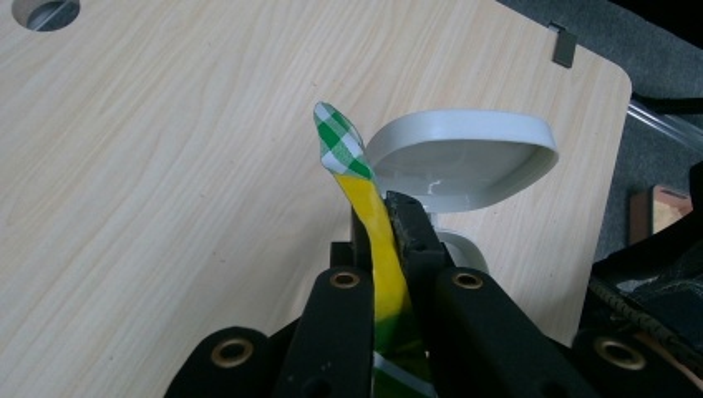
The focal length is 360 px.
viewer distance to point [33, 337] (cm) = 23
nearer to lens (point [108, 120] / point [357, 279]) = point [357, 279]
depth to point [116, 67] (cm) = 29
